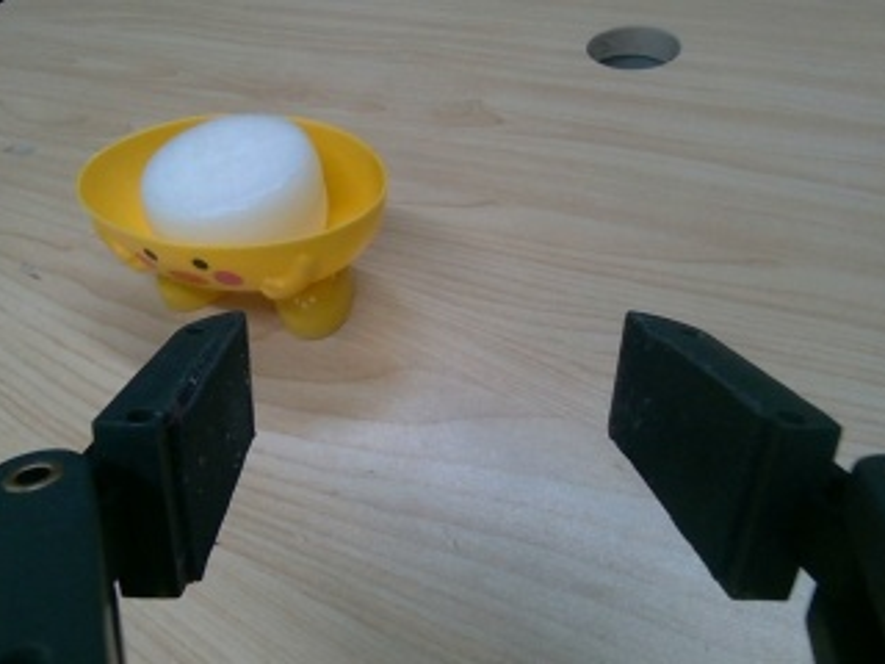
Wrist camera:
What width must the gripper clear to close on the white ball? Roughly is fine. approx. 6 centimetres
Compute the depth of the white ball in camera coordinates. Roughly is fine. approx. 20 centimetres
